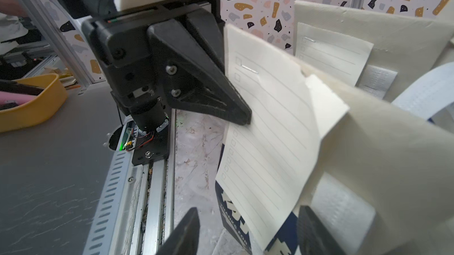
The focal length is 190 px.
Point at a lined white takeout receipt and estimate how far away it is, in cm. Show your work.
Position in the image: (336, 52)
Edges: (296, 39), (364, 65)
Apparent span = √((364 - 296)² + (65 - 39)²) = 73 px
True span ≈ 7.0 cm
Depth = focal length · true span / apparent span = 190 · 7.0 / 73 = 18.2 cm
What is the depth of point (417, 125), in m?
0.07
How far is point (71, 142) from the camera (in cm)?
44.4
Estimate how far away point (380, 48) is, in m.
0.16
